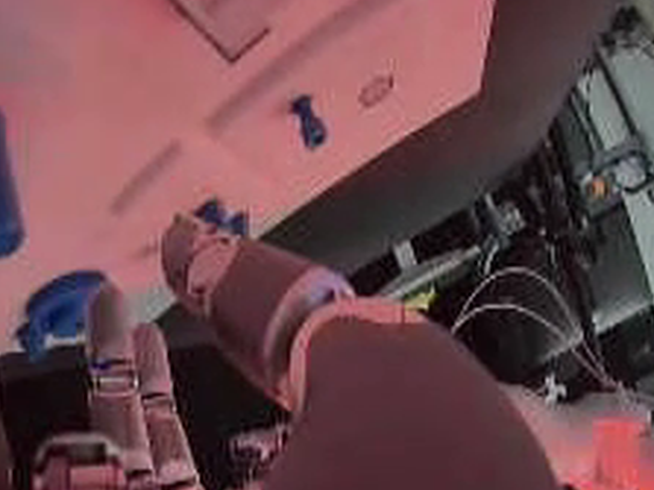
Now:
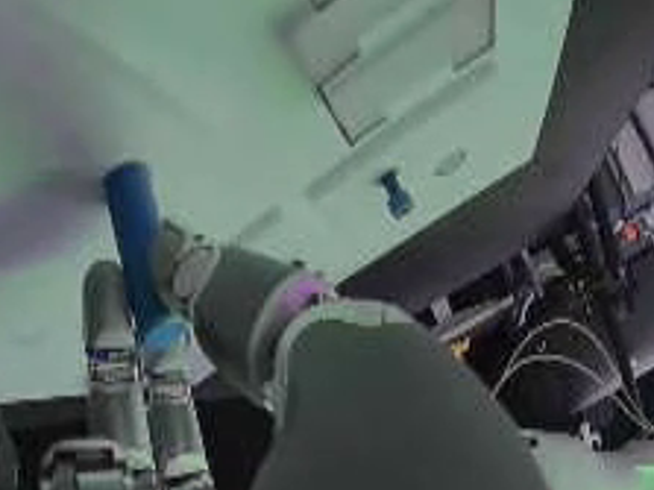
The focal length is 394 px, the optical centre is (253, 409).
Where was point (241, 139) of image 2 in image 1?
[113, 70]
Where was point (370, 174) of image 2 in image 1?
[276, 102]
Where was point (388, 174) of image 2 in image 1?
[298, 102]
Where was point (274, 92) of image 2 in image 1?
[139, 14]
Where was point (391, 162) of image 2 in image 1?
[299, 89]
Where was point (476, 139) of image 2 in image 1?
[404, 63]
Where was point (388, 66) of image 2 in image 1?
out of view
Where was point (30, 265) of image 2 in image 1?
out of view
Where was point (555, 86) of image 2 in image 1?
[494, 8]
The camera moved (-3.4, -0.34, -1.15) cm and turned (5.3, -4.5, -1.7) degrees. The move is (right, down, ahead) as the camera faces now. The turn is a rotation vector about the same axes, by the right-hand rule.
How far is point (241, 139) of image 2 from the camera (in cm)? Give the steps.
In image 1: (113, 70)
Lens distortion: too large to triangulate
Depth ≈ 14.2 cm
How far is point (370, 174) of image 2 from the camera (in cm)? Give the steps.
In image 1: (276, 102)
Lens distortion: too large to triangulate
Depth ≈ 19.4 cm
